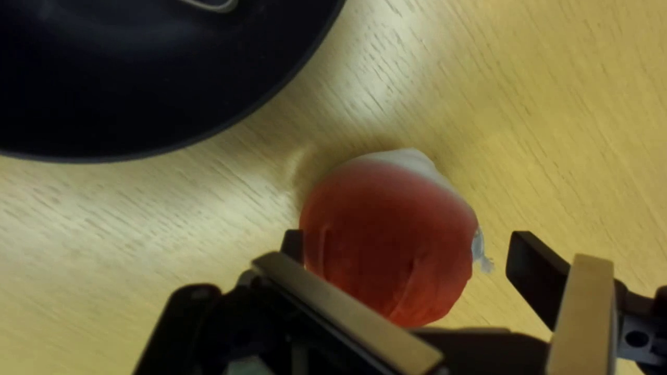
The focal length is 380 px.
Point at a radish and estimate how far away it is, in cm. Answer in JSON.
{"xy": [385, 219], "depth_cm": 14.5}
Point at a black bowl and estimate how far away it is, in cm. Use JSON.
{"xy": [130, 94], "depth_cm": 14.6}
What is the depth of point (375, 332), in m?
0.084
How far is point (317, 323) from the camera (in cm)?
8.7
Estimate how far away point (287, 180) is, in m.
0.199
